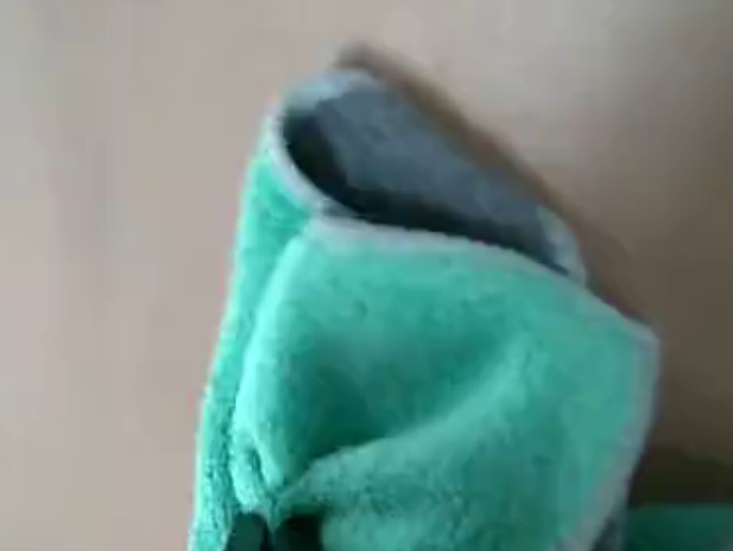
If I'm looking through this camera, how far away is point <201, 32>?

Its depth is about 14.7 centimeters.

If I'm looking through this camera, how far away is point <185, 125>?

Its depth is about 15.8 centimeters.

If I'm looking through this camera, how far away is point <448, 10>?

Its depth is about 12.4 centimeters.

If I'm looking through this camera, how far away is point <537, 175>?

Its depth is about 12.9 centimeters.

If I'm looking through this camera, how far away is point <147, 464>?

Its depth is about 21.5 centimeters.

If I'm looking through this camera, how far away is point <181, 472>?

Its depth is about 20.9 centimeters.

